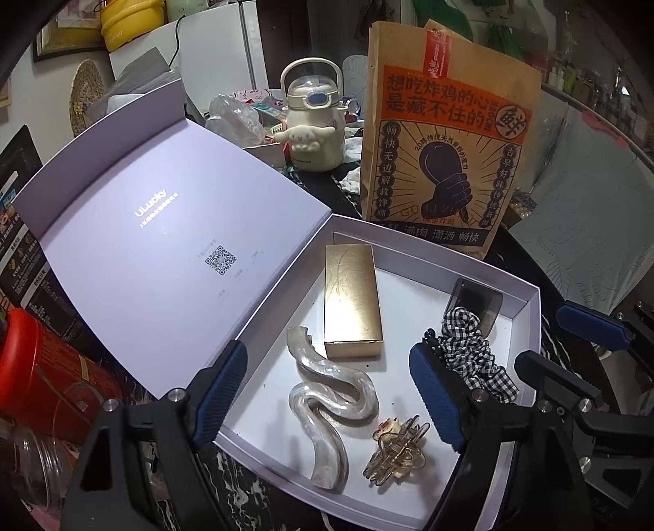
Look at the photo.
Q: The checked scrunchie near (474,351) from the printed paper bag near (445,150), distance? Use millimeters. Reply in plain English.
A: The distance of the checked scrunchie near (474,351) from the printed paper bag near (445,150) is about 163 mm.
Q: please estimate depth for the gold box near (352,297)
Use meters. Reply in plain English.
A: Seen from the camera, the gold box near (352,297) lies at a depth of 0.200 m.
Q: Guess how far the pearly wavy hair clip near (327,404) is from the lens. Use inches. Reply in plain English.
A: The pearly wavy hair clip near (327,404) is at a depth of 6.0 in.
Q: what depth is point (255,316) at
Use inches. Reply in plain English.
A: The z-distance from the camera to point (255,316) is 7.0 in.
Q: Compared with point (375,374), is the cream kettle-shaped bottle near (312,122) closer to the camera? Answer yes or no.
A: no
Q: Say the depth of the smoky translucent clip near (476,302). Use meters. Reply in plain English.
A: The camera is separated from the smoky translucent clip near (476,302) by 0.186 m.
